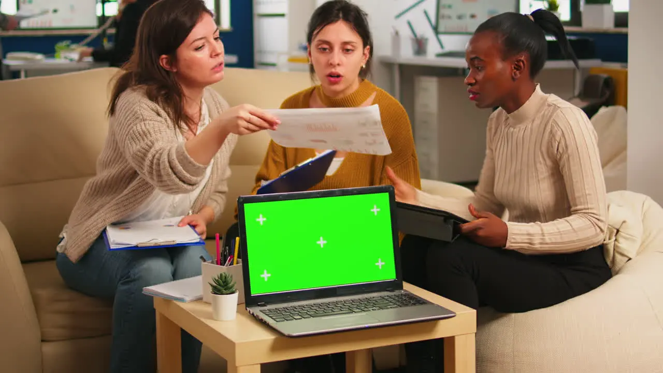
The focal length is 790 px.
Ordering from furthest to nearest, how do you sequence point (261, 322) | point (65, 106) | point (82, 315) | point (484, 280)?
point (65, 106) > point (82, 315) > point (484, 280) > point (261, 322)

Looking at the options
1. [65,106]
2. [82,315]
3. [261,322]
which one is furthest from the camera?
[65,106]

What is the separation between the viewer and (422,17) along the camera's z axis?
594 centimetres

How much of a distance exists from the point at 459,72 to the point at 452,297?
13.4ft

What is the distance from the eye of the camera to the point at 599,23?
472cm

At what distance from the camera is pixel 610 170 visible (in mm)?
3289

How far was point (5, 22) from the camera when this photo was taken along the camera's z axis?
6.84m

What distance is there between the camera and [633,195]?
6.90 feet

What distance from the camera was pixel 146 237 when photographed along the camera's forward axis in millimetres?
1916

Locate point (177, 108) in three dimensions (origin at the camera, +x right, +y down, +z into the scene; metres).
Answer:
(-0.38, -0.19, 1.96)

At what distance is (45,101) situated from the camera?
95.3 inches

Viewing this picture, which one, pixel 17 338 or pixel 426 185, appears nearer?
pixel 17 338

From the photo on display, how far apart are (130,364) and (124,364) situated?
0.02 meters

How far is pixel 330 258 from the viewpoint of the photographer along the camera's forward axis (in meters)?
1.55

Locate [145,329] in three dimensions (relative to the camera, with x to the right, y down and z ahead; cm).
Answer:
(-44, 34, 188)

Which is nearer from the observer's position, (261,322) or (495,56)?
(261,322)

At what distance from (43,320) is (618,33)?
382 cm

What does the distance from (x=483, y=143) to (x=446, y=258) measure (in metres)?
3.85

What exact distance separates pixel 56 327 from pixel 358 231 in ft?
3.09

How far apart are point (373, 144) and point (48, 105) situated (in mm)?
1267

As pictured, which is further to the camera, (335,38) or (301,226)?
(335,38)

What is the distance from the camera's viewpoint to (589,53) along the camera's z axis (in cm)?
450

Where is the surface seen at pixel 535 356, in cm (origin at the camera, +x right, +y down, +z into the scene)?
(44, 37, 171)
